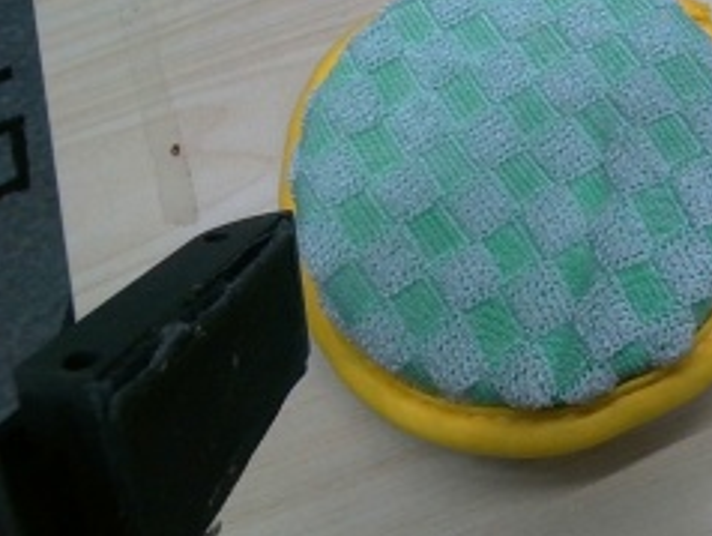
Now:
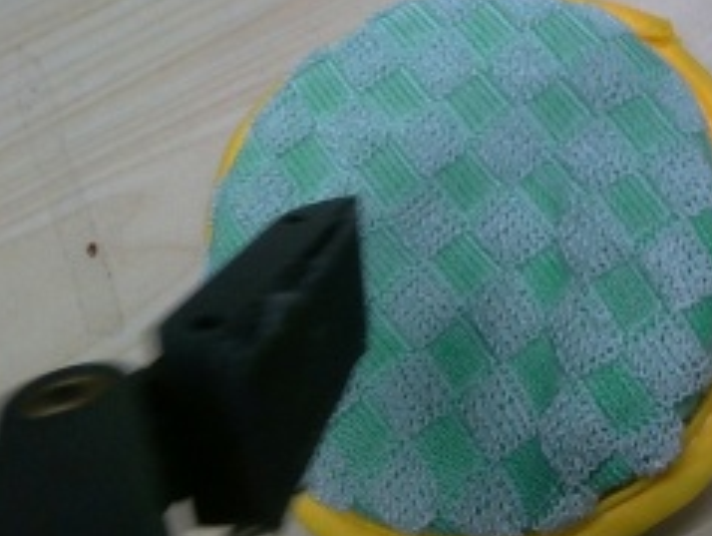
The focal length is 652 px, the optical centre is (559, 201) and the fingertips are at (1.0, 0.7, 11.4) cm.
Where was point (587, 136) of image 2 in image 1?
[637, 81]
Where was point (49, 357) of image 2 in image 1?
[127, 239]
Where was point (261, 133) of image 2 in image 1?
[356, 51]
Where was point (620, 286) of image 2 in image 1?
[654, 203]
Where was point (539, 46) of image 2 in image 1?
[602, 7]
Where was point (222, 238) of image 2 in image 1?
[315, 135]
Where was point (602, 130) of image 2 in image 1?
[650, 78]
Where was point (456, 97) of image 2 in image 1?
[526, 40]
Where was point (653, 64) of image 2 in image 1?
[696, 31]
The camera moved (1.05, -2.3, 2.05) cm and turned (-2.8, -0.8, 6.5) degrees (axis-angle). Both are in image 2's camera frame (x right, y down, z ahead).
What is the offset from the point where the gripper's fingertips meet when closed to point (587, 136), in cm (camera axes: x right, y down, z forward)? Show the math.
In image 1: (637, 81)
Lens distortion: small
Corrected for the turn = (637, 81) rotated by (2.8, 0.8, -6.5) degrees = (631, 39)
Shift in y = 39 - 136 = -97 px
Pixels from centre = 39 - 201 = -162 px
Depth = (focal length * move down - pixels from centre * move ahead) / shift = (652 * (-2.3) - (-162) * 2.05) / (-97) = (-1499.6 - (-332.1)) / (-97) = -1167.5 / (-97) = 12.0 cm
Right of the camera = (x - centre x) * depth / focal length = (587 - 559) * 12.0 / 652 = 0.5 cm
Down from the camera = (y - centre y) * depth / focal length = (136 - 201) * 12.0 / 652 = -1.2 cm
Offset = (right, down, depth) - fingertips = (0.5, -1.2, 12.0) - (1.0, 0.7, 11.4) = (-0.5, -1.9, 0.6) cm
Between the fingers? maybe
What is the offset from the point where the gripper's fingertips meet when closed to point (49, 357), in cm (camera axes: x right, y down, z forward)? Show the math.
In image 1: (127, 239)
Lens distortion: small
Corrected for the turn = (127, 239) rotated by (2.8, 0.8, -6.5) degrees = (147, 254)
Shift in y = 254 - 357 = -103 px
Pixels from centre = 254 - 201 = 53 px
Depth = (focal length * move down - pixels from centre * move ahead) / shift = (652 * (-2.3) - 53 * 2.05) / (-103) = (-1499.6 - 108.65) / (-103) = -1608.25 / (-103) = 15.6 cm
Right of the camera ≈ -12.4 cm
Down from the camera ≈ 3.8 cm
Offset = (right, down, depth) - fingertips = (-12.4, 3.8, 15.6) - (1.0, 0.7, 11.4) = (-13.4, 3.1, 4.2) cm
Between the fingers? no
